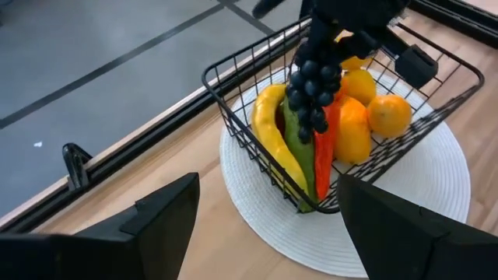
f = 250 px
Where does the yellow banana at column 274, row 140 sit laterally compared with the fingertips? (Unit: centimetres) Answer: It's 2.0 cm right.
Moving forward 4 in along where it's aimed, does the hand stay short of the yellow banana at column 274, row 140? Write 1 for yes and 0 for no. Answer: 1
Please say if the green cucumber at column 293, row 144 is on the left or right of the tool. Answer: Looks like right.
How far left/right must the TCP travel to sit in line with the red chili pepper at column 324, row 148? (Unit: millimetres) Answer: Probably 85 mm right.
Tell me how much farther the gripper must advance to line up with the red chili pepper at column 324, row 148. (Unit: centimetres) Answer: 21.2 cm or so.
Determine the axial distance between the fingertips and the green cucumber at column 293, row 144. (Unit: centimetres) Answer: Approx. 22.5 cm.
